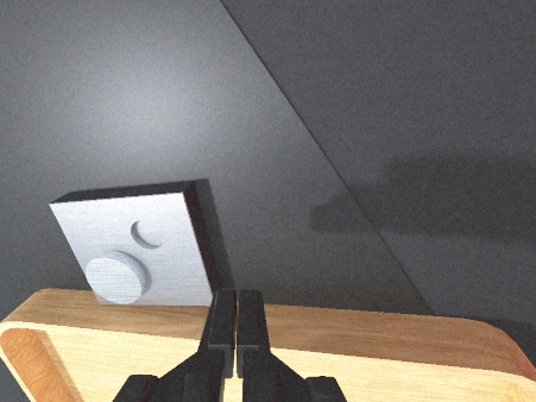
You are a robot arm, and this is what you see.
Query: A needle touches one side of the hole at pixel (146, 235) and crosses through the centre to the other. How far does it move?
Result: 19 millimeters
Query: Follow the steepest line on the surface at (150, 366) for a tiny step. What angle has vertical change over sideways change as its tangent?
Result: 0°
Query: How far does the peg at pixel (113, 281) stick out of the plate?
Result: 6 millimeters
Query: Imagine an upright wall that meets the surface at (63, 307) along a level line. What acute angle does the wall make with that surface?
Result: 0°
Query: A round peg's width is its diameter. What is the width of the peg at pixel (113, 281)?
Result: 35 millimeters
